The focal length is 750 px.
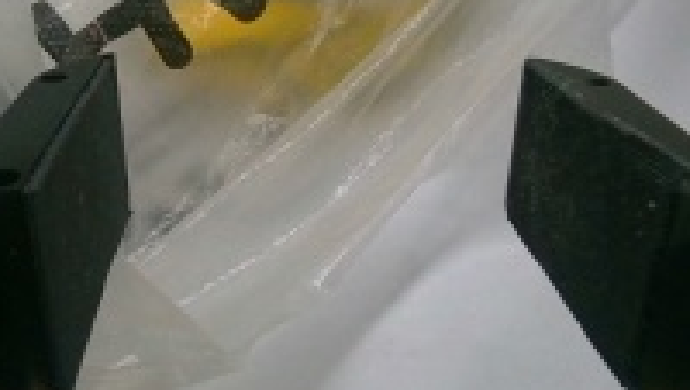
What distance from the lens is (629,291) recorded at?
0.283ft

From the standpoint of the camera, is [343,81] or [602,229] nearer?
[602,229]

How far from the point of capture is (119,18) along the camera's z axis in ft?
0.494

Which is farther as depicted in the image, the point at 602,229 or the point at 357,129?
the point at 357,129

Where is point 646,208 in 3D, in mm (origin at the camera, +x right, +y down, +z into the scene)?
(31, 1, 83)

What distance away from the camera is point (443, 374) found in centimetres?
16.8

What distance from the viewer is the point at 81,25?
144 mm

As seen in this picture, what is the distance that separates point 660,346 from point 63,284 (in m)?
0.065

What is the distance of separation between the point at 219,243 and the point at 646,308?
104 millimetres

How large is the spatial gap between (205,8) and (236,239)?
0.053 metres

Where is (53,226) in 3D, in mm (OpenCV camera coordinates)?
(-31, 3, 78)

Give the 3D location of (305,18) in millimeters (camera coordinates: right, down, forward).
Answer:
(-10, -44, 182)

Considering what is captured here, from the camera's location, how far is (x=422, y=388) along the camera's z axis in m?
0.166

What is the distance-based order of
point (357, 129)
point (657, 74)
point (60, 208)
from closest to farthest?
point (60, 208)
point (357, 129)
point (657, 74)

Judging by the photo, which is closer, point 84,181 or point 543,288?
point 84,181

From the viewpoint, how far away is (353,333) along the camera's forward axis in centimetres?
16.8

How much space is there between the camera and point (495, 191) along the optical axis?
0.643 feet

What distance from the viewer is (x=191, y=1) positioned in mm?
160

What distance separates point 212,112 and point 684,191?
4.67 inches

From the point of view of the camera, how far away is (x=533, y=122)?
0.347 ft

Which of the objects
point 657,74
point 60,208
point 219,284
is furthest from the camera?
point 657,74

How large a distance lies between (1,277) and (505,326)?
0.127 meters

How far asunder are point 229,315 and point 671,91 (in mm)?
149
